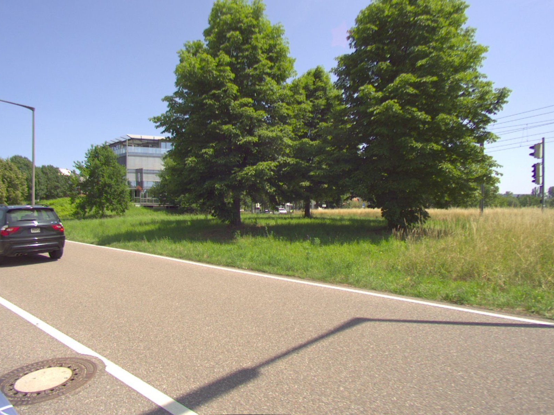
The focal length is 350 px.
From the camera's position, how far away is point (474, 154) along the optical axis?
13.1 meters

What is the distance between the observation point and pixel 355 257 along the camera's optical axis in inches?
362

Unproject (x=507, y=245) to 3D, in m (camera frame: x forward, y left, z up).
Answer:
(8.79, -5.53, -0.90)

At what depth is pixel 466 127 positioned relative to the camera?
12795mm

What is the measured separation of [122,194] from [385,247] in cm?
4075

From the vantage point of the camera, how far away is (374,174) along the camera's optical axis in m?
13.8

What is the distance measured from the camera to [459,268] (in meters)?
7.55

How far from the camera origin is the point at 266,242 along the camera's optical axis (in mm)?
13119

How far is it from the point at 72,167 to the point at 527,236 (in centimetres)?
4957

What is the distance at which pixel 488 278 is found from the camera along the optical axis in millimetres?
7069

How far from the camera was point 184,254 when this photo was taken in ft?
34.9

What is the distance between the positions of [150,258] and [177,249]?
1.51 meters

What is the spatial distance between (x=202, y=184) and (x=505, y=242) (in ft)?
34.9

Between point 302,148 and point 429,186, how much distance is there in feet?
17.3

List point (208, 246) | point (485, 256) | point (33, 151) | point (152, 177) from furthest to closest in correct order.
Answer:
point (152, 177)
point (33, 151)
point (208, 246)
point (485, 256)

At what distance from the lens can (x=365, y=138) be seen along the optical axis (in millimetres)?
15175

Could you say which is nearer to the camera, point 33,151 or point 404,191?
point 404,191

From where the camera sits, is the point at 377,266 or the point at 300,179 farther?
the point at 300,179

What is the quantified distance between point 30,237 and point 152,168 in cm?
6448

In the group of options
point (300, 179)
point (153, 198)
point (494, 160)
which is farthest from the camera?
point (153, 198)

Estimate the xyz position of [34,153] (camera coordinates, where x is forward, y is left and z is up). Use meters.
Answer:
(23.88, 17.62, 3.83)

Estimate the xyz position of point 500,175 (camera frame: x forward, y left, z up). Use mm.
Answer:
(13468, -8248, 1137)
